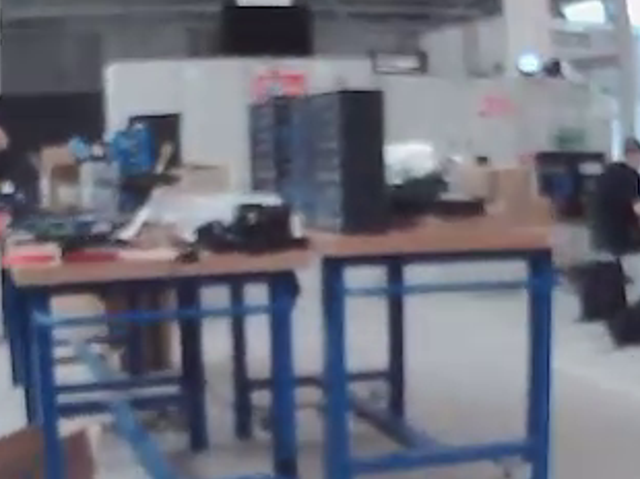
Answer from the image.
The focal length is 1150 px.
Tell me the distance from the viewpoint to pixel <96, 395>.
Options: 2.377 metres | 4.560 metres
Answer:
4.560 metres
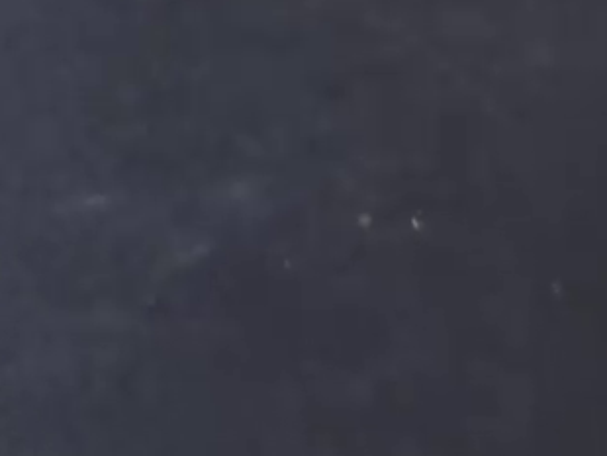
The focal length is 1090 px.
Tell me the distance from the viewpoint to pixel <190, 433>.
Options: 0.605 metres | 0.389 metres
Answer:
0.389 metres
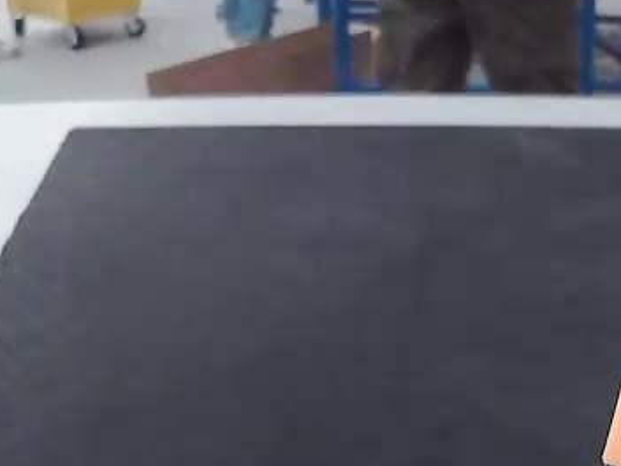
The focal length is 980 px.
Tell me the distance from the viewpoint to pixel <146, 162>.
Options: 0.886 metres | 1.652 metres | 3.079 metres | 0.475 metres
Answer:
0.886 metres
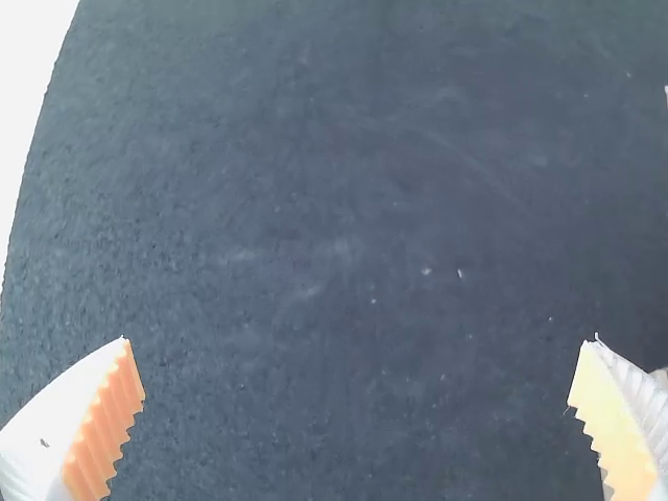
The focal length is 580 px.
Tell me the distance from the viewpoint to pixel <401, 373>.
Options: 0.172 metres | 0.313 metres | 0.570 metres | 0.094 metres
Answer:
0.313 metres
